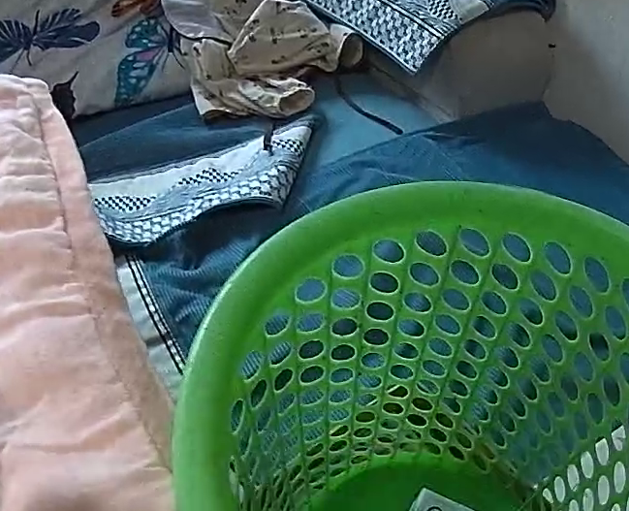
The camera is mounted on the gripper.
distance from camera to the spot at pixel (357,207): 0.26 metres
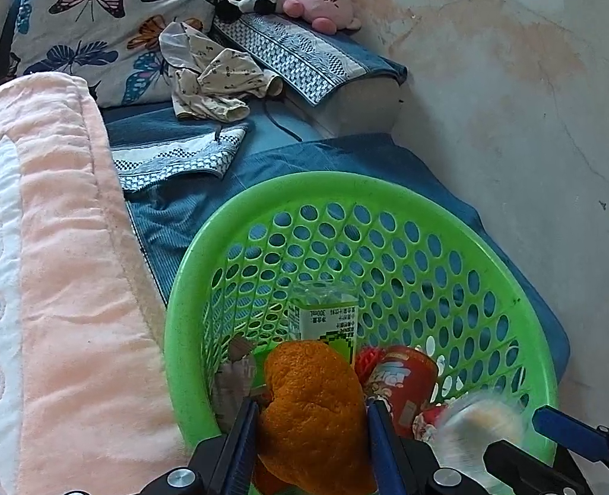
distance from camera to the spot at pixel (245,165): 0.72 metres
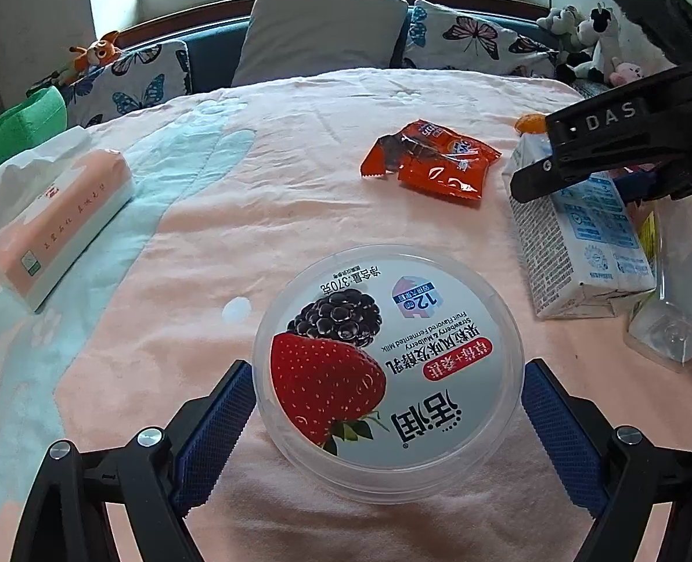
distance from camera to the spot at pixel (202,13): 1.11 metres
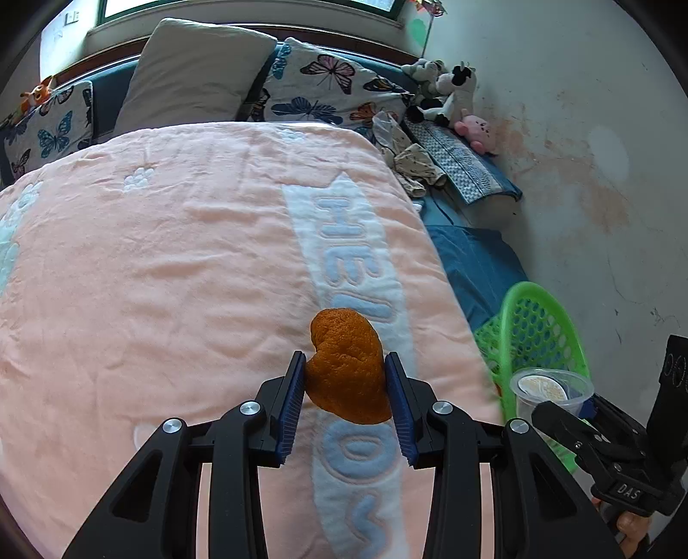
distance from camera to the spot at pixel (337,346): 0.11 metres
